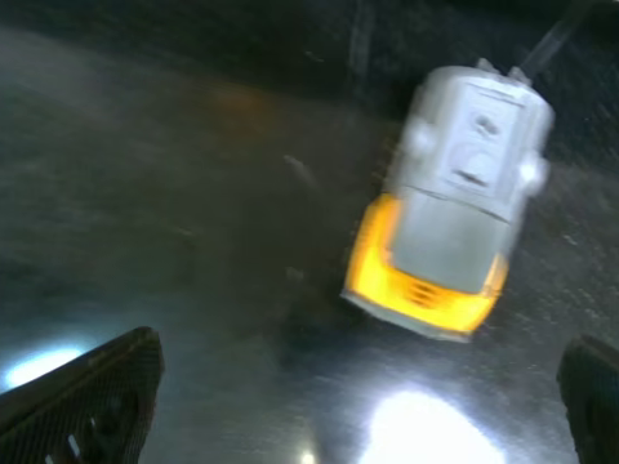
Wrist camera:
For pixel <27, 432> versus pixel <467, 212>, the deeper object is pixel <467, 212>.
The nearer to the camera, of pixel <288, 70> and pixel <50, 438>, is pixel <50, 438>.
In the depth comparison of pixel <589, 373> and pixel <94, 204>, the closer one is pixel <589, 373>.
From the look of it, pixel <99, 236> is 0.225 m from the camera.
The distance from pixel <99, 236> to pixel <27, 432> is 0.175 m.
In the real scene, pixel <288, 70> and pixel <467, 212> are separated by 0.138 m, point to point.
The vector from pixel <94, 204> to pixel <589, 373> has a length of 0.230 m.
